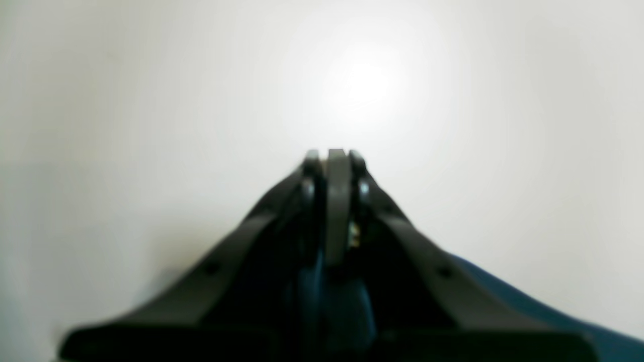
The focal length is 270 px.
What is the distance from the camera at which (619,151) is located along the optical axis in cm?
14.0

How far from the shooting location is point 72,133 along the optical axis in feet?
0.422

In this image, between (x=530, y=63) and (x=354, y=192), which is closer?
(x=354, y=192)

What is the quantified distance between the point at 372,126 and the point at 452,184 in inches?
1.96

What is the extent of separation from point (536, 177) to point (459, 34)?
0.269 ft

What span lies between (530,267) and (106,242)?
0.211 m

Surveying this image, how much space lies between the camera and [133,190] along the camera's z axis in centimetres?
13.1

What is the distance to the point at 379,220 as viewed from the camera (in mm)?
85

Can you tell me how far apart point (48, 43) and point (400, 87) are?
171mm

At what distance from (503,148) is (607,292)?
0.096 metres

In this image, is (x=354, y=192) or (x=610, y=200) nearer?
(x=354, y=192)

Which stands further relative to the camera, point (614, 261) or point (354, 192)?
point (614, 261)

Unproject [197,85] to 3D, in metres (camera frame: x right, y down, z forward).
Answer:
(-0.062, -0.047, 0.131)

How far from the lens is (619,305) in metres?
0.142

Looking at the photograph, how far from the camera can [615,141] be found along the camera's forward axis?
14.0 centimetres

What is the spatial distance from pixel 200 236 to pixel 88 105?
82 mm

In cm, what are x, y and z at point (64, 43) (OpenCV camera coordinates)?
(-12.5, -6.7, 12.7)

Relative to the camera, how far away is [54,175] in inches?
5.08

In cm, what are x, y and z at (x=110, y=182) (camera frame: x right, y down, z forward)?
(-10.4, -0.1, 13.0)

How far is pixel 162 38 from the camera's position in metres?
0.129

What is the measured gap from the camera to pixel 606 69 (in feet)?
0.456
